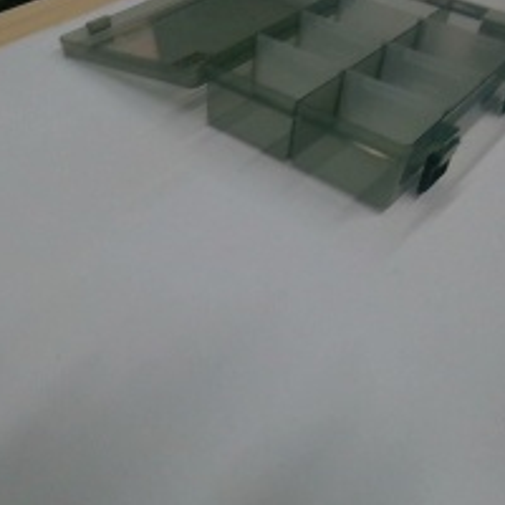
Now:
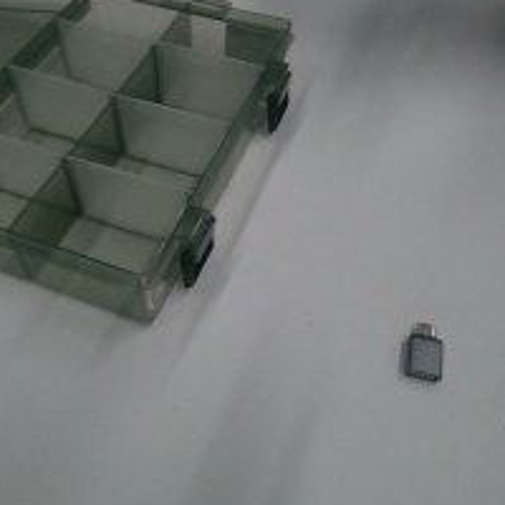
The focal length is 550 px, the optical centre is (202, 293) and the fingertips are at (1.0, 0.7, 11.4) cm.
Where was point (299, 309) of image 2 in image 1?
out of view
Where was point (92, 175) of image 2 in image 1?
[361, 88]
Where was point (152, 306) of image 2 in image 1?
[393, 195]
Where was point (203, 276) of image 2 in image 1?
[432, 190]
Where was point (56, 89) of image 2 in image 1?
[336, 32]
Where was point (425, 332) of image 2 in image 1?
out of view
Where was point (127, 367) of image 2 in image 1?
[353, 240]
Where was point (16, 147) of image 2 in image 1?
[305, 58]
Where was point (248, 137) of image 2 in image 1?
[482, 111]
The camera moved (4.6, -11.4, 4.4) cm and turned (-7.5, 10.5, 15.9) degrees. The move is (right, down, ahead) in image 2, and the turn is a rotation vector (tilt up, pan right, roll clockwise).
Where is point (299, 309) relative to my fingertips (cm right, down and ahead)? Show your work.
In image 1: out of view, so can't triangulate
Depth ~ 25.7 cm
Right of the camera = (x - centre x) * depth / focal length = (299 - 202) * 25.7 / 550 = 4.5 cm
Down from the camera = (y - centre y) * depth / focal length = (309 - 293) * 25.7 / 550 = 0.7 cm
From the fingertips = (right, down, depth) - fingertips = (4.5, 0.7, 25.7) - (1.0, 0.7, 11.4) = (3.5, 0.0, 14.3) cm
Between the fingers? no
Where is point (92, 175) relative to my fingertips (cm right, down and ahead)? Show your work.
In image 1: (361, 88)
Lens distortion: small
Corrected for the turn = (361, 88) rotated by (7.5, -10.5, -15.9) degrees = (190, -15)
Parallax in y = -15 - 175 = -190 px
Pixels from centre = -15 - 293 = -308 px
Depth = (focal length * move down - pixels from centre * move ahead) / parallax = (550 * (-11.4) - (-308) * 4.4) / (-190) = (-6270 - (-1355.2)) / (-190) = -4914.8 / (-190) = 25.9 cm
Right of the camera = (x - centre x) * depth / focal length = (92 - 202) * 25.9 / 550 = -5.2 cm
Down from the camera = (y - centre y) * depth / focal length = (175 - 293) * 25.9 / 550 = -5.6 cm
From the fingertips = (right, down, depth) - fingertips = (-5.2, -5.6, 25.9) - (1.0, 0.7, 11.4) = (-6.2, -6.3, 14.5) cm
Between the fingers? no
